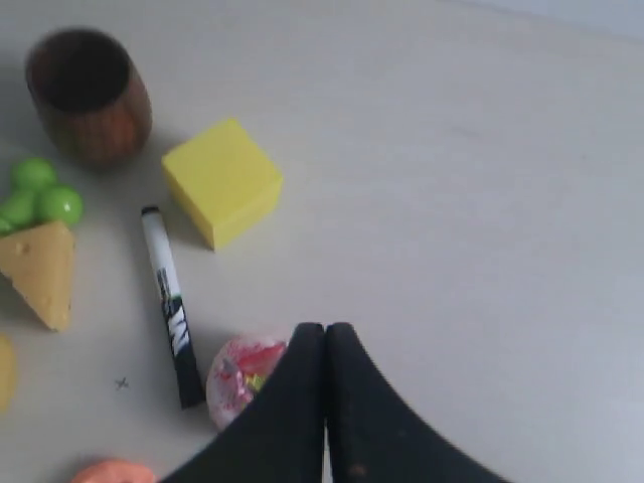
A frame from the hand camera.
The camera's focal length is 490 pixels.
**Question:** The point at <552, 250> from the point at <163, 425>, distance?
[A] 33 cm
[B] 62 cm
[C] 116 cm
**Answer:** [A] 33 cm

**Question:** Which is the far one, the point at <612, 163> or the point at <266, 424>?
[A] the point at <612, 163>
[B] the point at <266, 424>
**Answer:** [A] the point at <612, 163>

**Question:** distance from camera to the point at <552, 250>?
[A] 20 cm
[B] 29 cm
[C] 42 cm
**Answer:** [C] 42 cm

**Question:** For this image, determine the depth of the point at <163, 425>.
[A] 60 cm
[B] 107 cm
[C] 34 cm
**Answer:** [C] 34 cm

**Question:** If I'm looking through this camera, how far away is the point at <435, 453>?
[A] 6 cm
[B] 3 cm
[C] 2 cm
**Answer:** [A] 6 cm

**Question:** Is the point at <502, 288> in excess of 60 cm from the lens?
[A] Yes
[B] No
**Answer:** [B] No

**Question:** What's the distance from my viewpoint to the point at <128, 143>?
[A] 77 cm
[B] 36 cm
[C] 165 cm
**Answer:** [B] 36 cm

